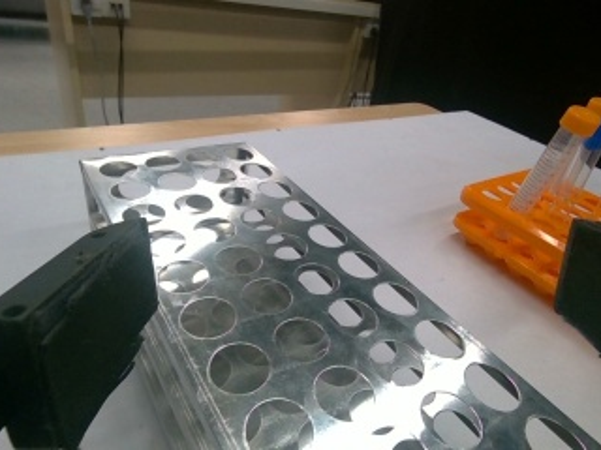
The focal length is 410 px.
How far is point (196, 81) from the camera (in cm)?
159.4
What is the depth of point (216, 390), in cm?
11.8
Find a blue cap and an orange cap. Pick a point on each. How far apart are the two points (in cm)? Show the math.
Blue cap: at (594, 143), depth ~ 26.9 cm
Orange cap: at (581, 120), depth ~ 25.1 cm
Difference across the image ~ 2.3 cm
Depth difference = 26.9 - 25.1 = 1.8 cm
Straight-line distance = sqrt(difference across the image**2 + depth difference**2) = sqrt(2.3**2 + 1.8**2) = 2.9 cm
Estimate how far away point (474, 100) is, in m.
1.410
